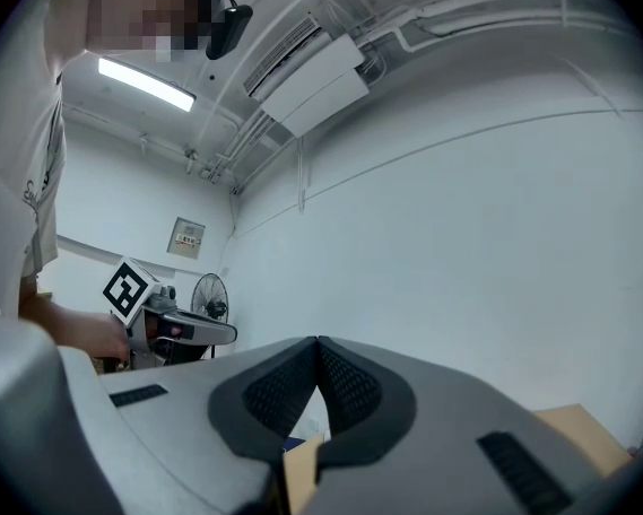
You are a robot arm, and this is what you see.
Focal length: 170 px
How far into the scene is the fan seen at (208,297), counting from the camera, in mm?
The distance from the camera to the fan seen at (208,297) is 1744 mm.
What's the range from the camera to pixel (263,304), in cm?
Seen from the camera, pixel (263,304) lies at a depth of 152.9 cm.
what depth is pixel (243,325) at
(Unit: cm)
Relative to the camera, pixel (243,325) sits at a depth of 169.8 cm.
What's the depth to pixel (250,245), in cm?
The distance from the camera to pixel (250,245) is 203.6 cm.
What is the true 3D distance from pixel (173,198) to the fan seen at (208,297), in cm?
Measured in 3D, the distance from pixel (173,198) to the fan seen at (208,297) is 167.5 cm.
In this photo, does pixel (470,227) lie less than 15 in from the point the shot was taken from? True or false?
false
